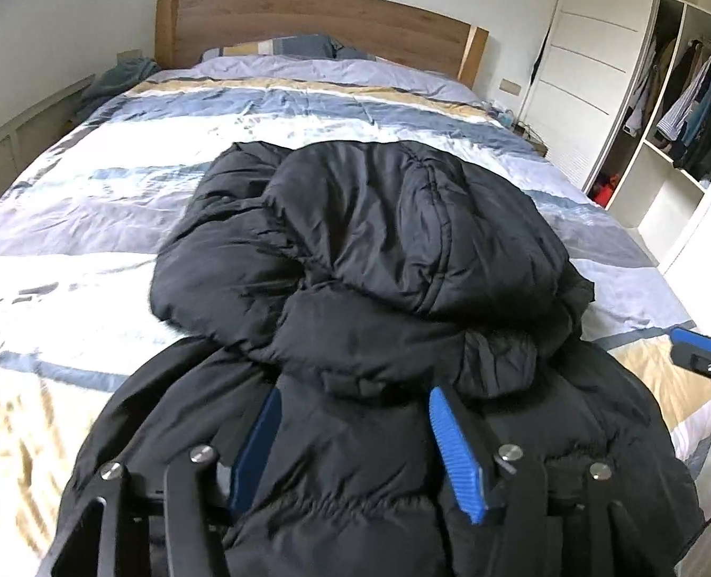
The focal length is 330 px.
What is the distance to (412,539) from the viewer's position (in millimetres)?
147

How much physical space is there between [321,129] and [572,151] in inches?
64.89

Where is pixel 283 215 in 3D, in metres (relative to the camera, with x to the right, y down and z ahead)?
(-0.059, -0.061, 0.261)

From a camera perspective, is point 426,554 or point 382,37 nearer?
point 426,554

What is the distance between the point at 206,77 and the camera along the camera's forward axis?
110.5 cm

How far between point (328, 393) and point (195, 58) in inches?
75.87

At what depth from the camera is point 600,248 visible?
0.598m

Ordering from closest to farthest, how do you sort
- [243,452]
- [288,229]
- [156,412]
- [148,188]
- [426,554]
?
[243,452] → [426,554] → [156,412] → [288,229] → [148,188]

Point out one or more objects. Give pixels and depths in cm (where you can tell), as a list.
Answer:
- black puffer coat (361, 277): 22.9 cm
- wooden headboard (319, 18)
- striped bed (70, 277)
- open wardrobe (678, 98)

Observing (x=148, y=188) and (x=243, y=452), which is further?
(x=148, y=188)

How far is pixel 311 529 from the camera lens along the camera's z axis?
143 mm

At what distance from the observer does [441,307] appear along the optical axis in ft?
0.727

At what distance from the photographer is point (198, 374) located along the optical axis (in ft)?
0.688

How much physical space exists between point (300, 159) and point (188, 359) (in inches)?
8.34

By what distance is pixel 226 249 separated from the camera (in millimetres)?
255

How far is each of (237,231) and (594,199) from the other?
2028 mm

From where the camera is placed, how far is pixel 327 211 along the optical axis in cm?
25.9

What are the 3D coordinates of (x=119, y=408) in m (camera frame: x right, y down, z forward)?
(-0.175, 0.085, 0.181)
